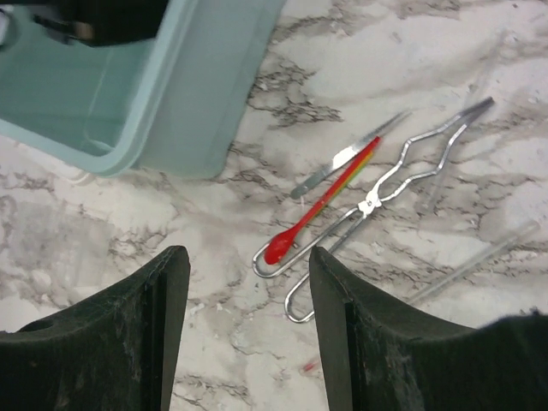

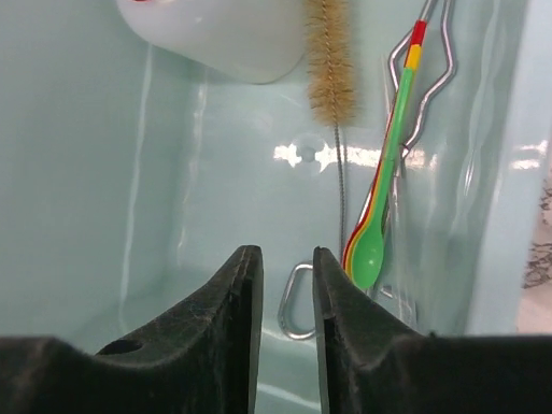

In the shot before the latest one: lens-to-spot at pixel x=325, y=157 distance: 33.6 cm.
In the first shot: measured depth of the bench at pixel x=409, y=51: 31.8 cm.
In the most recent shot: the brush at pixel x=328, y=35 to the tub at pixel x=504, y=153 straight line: 16.6 cm.
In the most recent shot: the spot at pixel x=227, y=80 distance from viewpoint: 29.1 cm.
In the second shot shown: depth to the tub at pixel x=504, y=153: 10.9 cm.
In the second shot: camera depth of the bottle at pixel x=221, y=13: 19.4 cm.
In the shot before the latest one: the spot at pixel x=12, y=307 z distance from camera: 49.3 cm.
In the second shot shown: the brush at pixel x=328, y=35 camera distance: 25.1 cm.
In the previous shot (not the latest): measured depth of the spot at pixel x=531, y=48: 28.1 cm.
